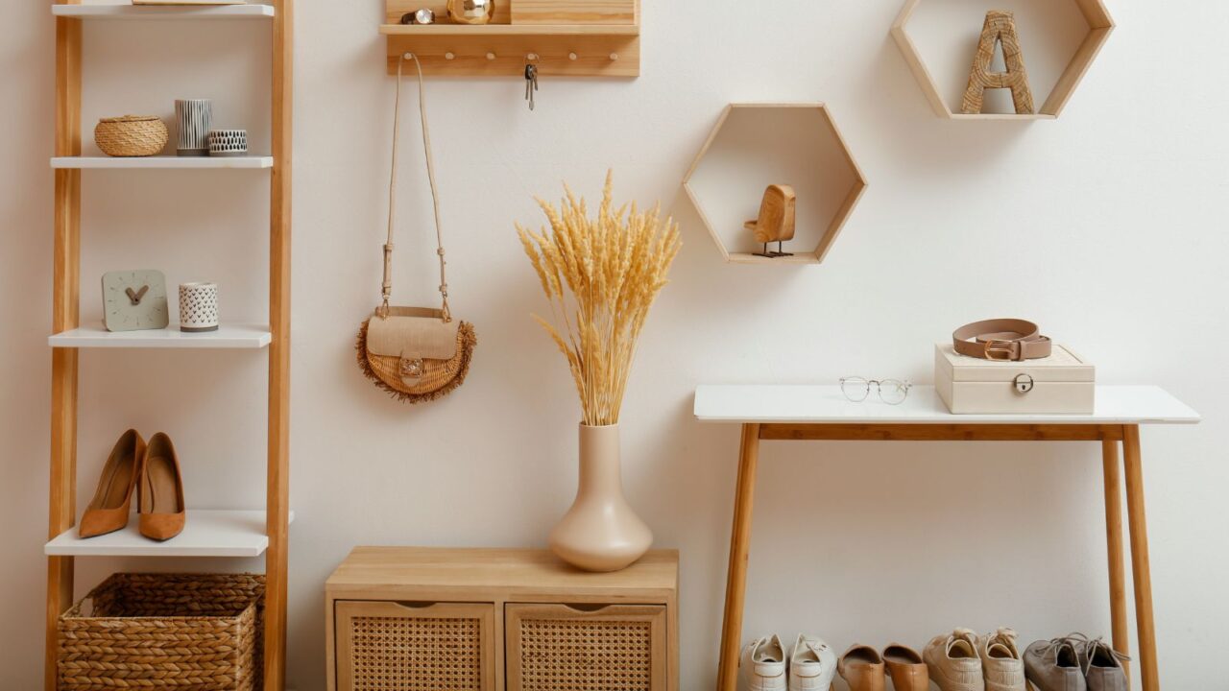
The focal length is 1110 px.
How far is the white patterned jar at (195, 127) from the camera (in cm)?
255.7
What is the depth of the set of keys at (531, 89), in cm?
261.9
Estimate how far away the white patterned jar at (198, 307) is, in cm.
256.8
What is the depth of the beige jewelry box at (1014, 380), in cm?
236.7
